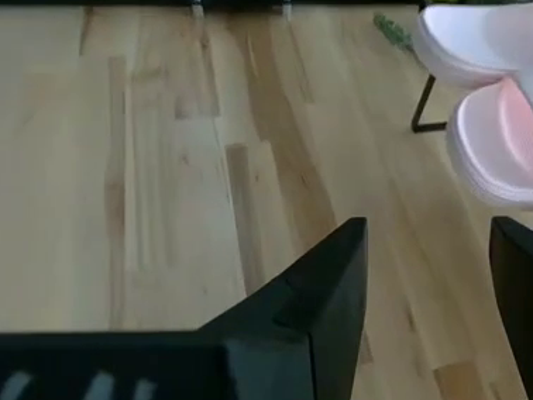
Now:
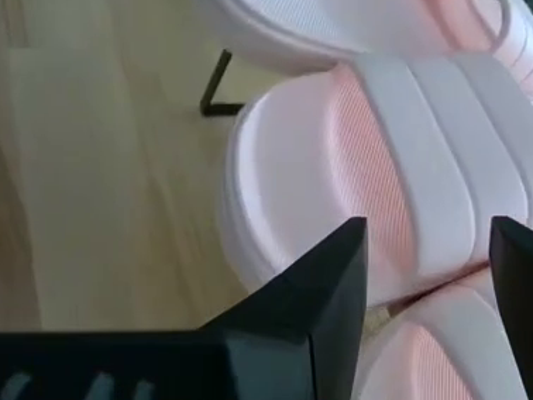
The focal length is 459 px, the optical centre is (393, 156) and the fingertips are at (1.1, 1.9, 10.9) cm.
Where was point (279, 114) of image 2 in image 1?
[476, 108]
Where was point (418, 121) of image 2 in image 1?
out of view
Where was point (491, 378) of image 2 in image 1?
out of view
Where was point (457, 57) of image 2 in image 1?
out of view
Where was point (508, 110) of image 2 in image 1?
out of view
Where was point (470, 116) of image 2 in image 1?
out of view
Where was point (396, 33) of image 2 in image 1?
out of view
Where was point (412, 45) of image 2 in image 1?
out of view
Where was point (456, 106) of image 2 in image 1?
out of view
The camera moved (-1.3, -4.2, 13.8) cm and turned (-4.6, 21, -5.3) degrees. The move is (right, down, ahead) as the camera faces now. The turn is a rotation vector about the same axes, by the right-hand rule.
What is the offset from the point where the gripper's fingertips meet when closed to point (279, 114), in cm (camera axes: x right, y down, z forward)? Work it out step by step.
In image 1: (476, 108)
Lens distortion: small
Without the rotation = (476, 108) rotated by (4.6, -21, 5.3) degrees = (312, 70)
Parallax in y = 70 - 114 = -44 px
Pixels from centre = 70 - 156 = -86 px
Depth = (focal length * move down - pixels from centre * move ahead) / parallax = (459 * (-4.2) - (-86) * 13.8) / (-44) = (-1927.8 - (-1186.8)) / (-44) = -741 / (-44) = 16.8 cm
Right of the camera = (x - centre x) * depth / focal length = (279 - 393) * 16.8 / 459 = -4.2 cm
Down from the camera = (y - centre y) * depth / focal length = (114 - 156) * 16.8 / 459 = -1.5 cm
From the fingertips = (right, down, depth) - fingertips = (-4.2, -1.5, 16.8) - (1.1, 1.9, 10.9) = (-5.3, -3.4, 5.9) cm
If I closed now, would that point be between the fingertips? no
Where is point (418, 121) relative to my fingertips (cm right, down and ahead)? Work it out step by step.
In image 1: out of view, so can't triangulate
Depth by eye ≈ 16.5 cm
Right of the camera = (x - centre x) * depth / focal length = (418 - 393) * 16.5 / 459 = 0.9 cm
Down from the camera = (y - centre y) * depth / focal length = (121 - 156) * 16.5 / 459 = -1.3 cm
From the fingertips = (right, down, depth) - fingertips = (0.9, -1.3, 16.5) - (1.1, 1.9, 10.9) = (-0.2, -3.2, 5.6) cm
If I closed now, would that point be between the fingertips? no
